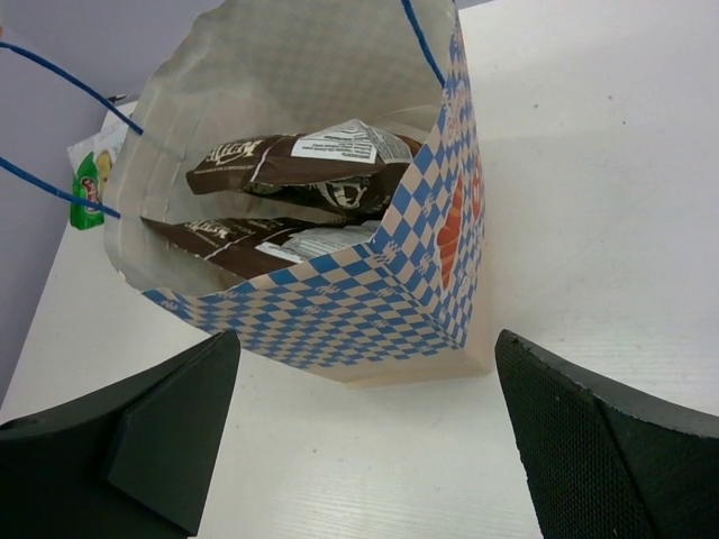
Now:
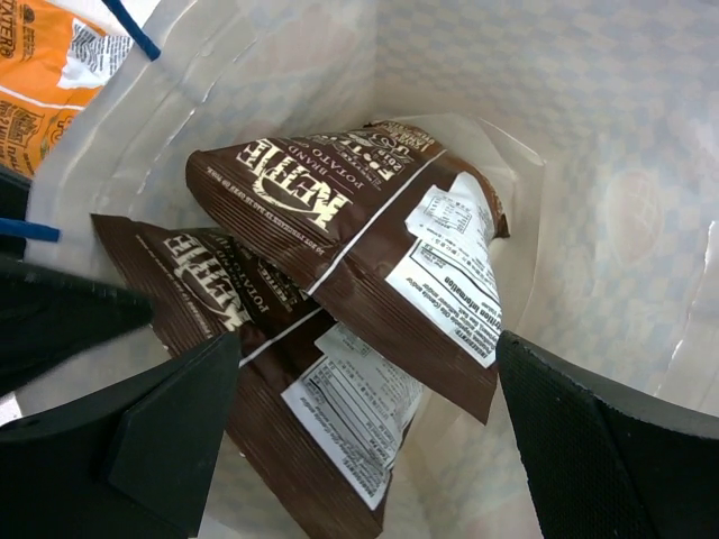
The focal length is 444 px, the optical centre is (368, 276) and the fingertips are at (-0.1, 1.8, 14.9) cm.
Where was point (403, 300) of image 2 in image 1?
[302, 158]
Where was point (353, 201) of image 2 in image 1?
[265, 140]
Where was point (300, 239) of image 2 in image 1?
[244, 168]
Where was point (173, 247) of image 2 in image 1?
[189, 224]
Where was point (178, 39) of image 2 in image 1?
[151, 124]
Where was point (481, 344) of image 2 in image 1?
[362, 152]
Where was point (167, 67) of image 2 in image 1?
[152, 138]
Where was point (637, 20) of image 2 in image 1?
out of view
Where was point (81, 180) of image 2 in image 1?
[127, 200]
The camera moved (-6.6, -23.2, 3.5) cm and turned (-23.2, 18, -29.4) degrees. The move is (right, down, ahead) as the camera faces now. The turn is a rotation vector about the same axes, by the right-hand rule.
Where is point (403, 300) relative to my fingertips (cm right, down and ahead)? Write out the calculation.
Match in image 1: (302, 158)
Lens distortion: small
Corrected for the turn = (302, 158) rotated by (23.2, -18, 29.4) degrees = (266, -156)
Disparity in y = -156 - 300 = -456 px
Pixels from centre = -156 - 276 = -432 px
Depth = (focal length * move down - pixels from centre * move ahead) / disparity = (444 * (-23.2) - (-432) * 3.5) / (-456) = (-10300.8 - (-1512)) / (-456) = -8788.8 / (-456) = 19.3 cm
Right of the camera = (x - centre x) * depth / focal length = (403 - 368) * 19.3 / 444 = 1.5 cm
Down from the camera = (y - centre y) * depth / focal length = (300 - 276) * 19.3 / 444 = 1.0 cm
From the fingertips = (right, down, depth) - fingertips = (1.5, 1.0, 19.3) - (-0.1, 1.8, 14.9) = (1.6, -0.8, 4.4) cm
Would the fingertips close on that exact spot? no
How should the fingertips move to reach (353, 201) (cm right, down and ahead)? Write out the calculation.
Match in image 1: (265, 140)
Lens distortion: small
Corrected for the turn = (265, 140) rotated by (23.2, -18, 29.4) degrees = (229, -226)
Disparity in y = -226 - 201 = -427 px
Pixels from centre = -226 - 276 = -502 px
Depth = (focal length * move down - pixels from centre * move ahead) / disparity = (444 * (-23.2) - (-502) * 3.5) / (-427) = (-10300.8 - (-1757)) / (-427) = -8543.8 / (-427) = 20.0 cm
Right of the camera = (x - centre x) * depth / focal length = (353 - 368) * 20.0 / 444 = -0.7 cm
Down from the camera = (y - centre y) * depth / focal length = (201 - 276) * 20.0 / 444 = -3.4 cm
From the fingertips = (right, down, depth) - fingertips = (-0.7, -3.4, 20.0) - (-0.1, 1.8, 14.9) = (-0.6, -5.2, 5.1) cm
Would the fingertips close on that exact spot? no
